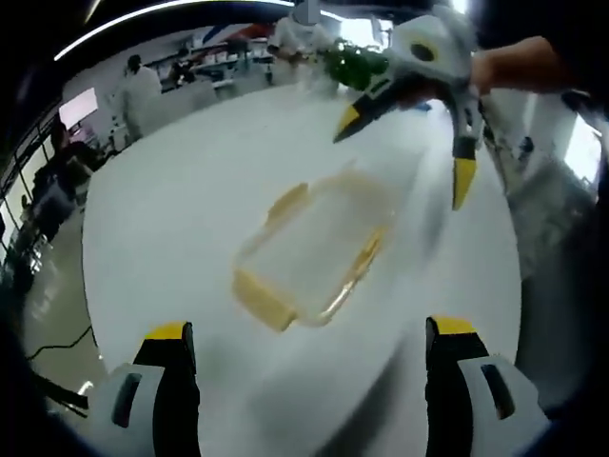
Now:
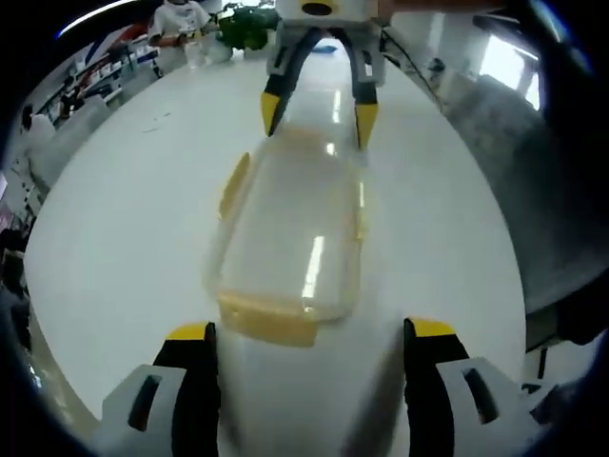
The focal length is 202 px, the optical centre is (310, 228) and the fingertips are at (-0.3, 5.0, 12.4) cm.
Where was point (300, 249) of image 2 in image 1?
[313, 264]
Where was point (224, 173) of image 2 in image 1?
[282, 190]
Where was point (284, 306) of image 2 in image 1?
[278, 293]
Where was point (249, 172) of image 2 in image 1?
[304, 198]
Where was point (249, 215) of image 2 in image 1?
[290, 230]
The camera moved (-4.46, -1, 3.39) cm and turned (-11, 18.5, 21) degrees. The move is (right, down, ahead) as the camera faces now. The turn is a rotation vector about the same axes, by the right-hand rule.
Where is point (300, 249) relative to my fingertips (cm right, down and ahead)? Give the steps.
Match in image 1: (313, 264)
Lens distortion: small
Without the rotation = (313, 264) rotated by (11, -18.5, -21) degrees = (254, 235)
Shift in x = 254 − 300 = -46 px
Pixels from centre = 254 − 310 = -56 px
Depth = (focal length × move right − pixels from centre × move ahead) ÷ shift = (202 × (-4.46) − (-56) × 3.39) ÷ (-46) = (-900.92 − (-189.84)) ÷ (-46) = -711.08 ÷ (-46) = 15.5 cm
Right of the camera = (x − centre x) × depth ÷ focal length = (300 − 310) × 15.5 ÷ 202 = -0.8 cm
Down from the camera = (y − centre y) × depth ÷ focal length = (249 − 228) × 15.5 ÷ 202 = 1.6 cm
Offset = (right, down, depth) − fingertips = (-0.8, 1.6, 15.5) − (-0.3, 5.0, 12.4) = (-0.5, -3.4, 3.1) cm
Is that point where the fingertips would close? no
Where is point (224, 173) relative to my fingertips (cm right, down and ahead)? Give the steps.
Match in image 1: (282, 190)
Lens distortion: too large to triangulate
Depth ≈ 18.9 cm
Right of the camera ≈ -8.9 cm
Down from the camera ≈ -5.6 cm
Offset = (right, down, depth) − fingertips = (-8.9, -5.6, 18.9) − (-0.3, 5.0, 12.4) = (-8.6, -10.6, 6.5) cm
Is that point where the fingertips would close? no
